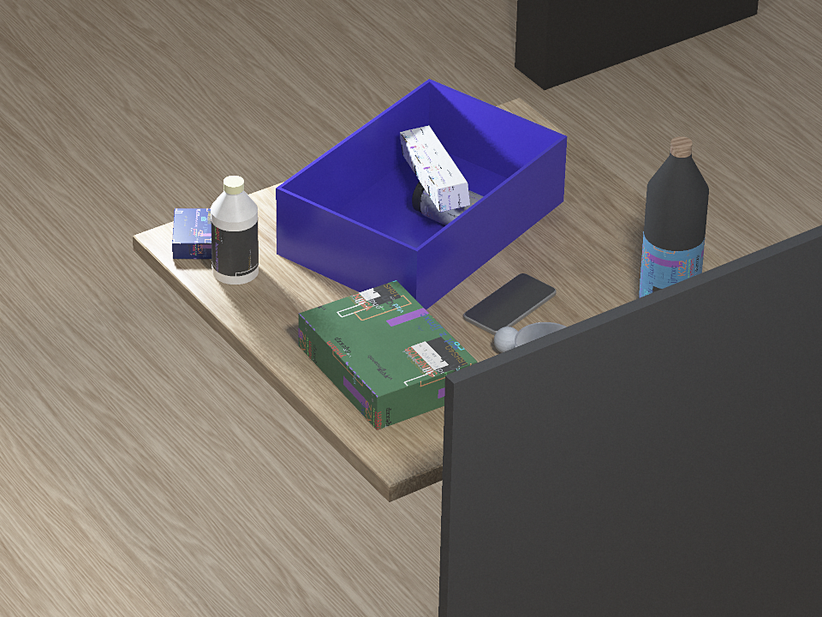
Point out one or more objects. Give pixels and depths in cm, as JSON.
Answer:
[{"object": "bottle", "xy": [235, 234], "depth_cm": 465.7}]

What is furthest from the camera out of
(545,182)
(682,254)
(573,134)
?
(573,134)

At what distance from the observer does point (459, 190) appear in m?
4.723

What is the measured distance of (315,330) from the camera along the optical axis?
452.6 cm

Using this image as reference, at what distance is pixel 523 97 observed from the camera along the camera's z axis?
6.454 metres

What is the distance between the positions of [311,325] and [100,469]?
1059mm

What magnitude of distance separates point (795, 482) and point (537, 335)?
44.4cm

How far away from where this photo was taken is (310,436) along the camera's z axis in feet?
18.265

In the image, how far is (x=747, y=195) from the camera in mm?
6184

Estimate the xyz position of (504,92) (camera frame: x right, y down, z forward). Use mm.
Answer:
(190, -438, 6468)

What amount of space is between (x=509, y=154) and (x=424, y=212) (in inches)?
7.22

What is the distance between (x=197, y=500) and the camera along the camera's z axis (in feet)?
17.792

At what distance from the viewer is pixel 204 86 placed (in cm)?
646.5

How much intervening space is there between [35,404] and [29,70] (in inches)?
43.35

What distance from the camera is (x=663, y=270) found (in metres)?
4.555

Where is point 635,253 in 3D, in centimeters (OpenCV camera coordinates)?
(33.8, -8.3, 479.2)

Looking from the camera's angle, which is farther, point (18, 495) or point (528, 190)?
point (18, 495)

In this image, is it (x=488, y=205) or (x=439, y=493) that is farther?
(x=439, y=493)
